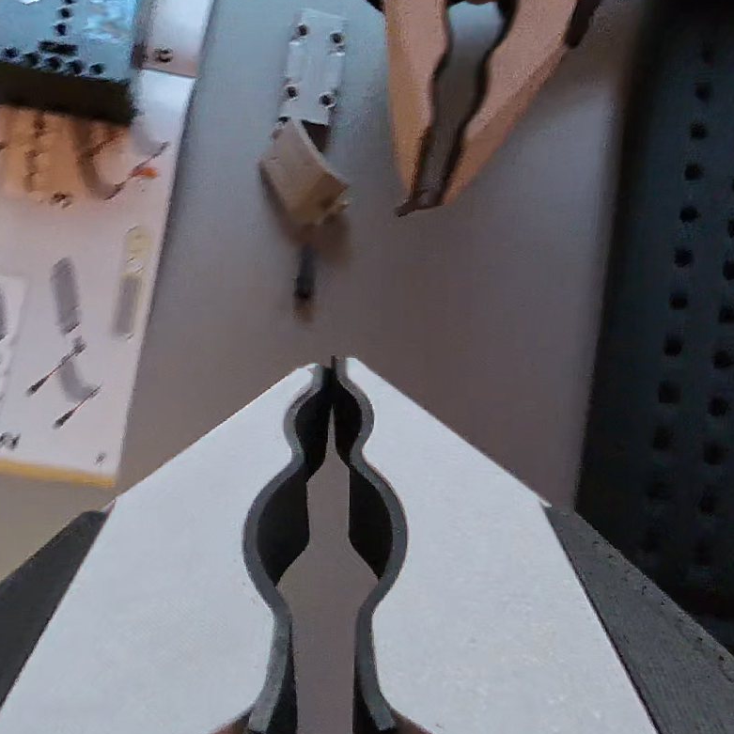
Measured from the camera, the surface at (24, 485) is 28.7 centimetres away.
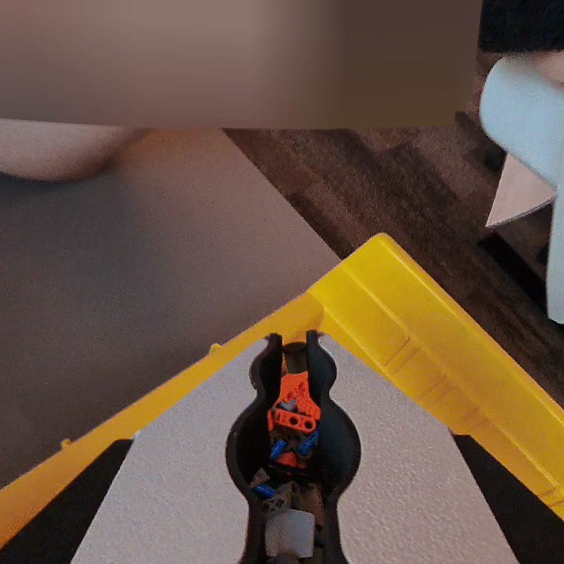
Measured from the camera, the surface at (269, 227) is 35.6 centimetres away.
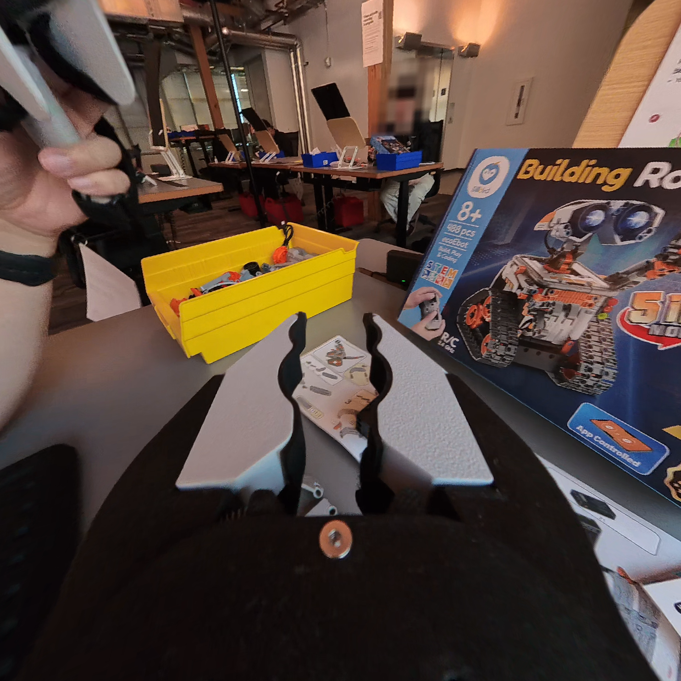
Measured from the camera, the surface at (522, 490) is 6.2 centimetres away.
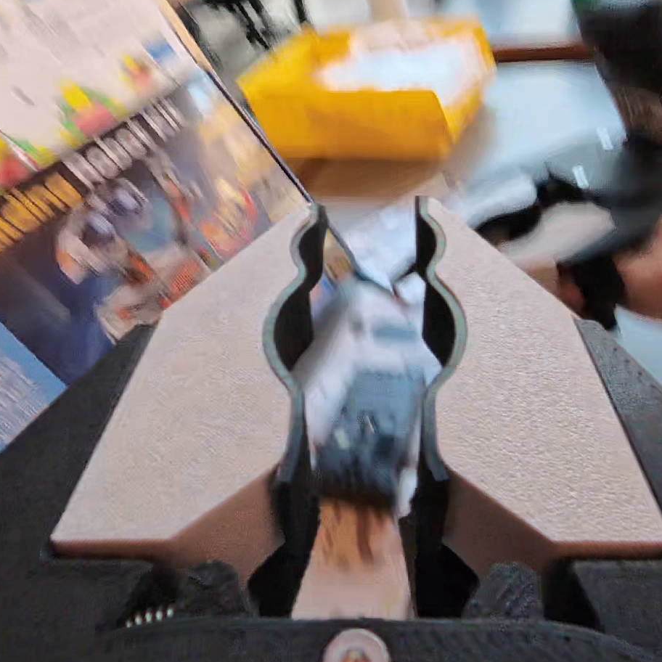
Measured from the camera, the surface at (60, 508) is 7.3 centimetres away.
